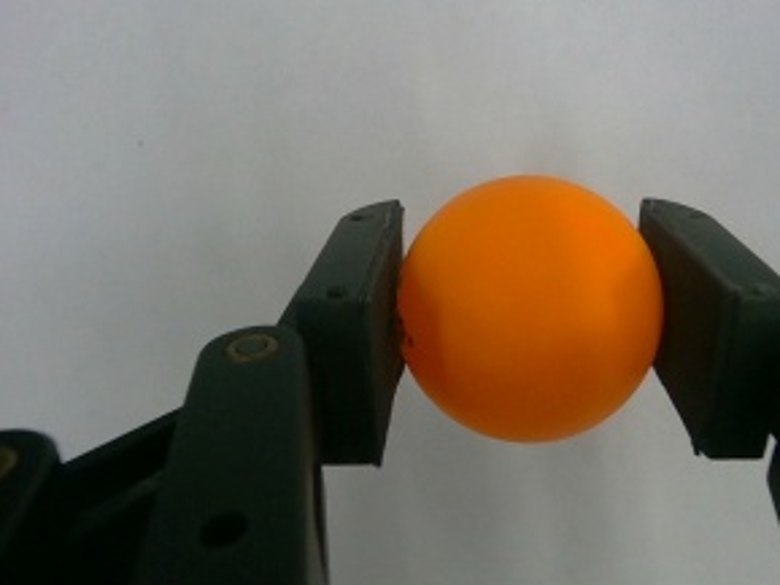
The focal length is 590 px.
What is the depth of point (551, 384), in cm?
8.7
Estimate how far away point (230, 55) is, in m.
0.16
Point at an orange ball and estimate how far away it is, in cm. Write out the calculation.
Position in the image: (530, 295)
Edges: (515, 179), (546, 441)
Span in the image = sqrt((546 - 515)^2 + (441 - 179)^2) = 264 px
Real span: about 4.2 cm
Distance from the camera = focal length * real span / span in the image = 590 * 4.2 / 264 = 9.4 cm
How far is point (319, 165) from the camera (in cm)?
15.8
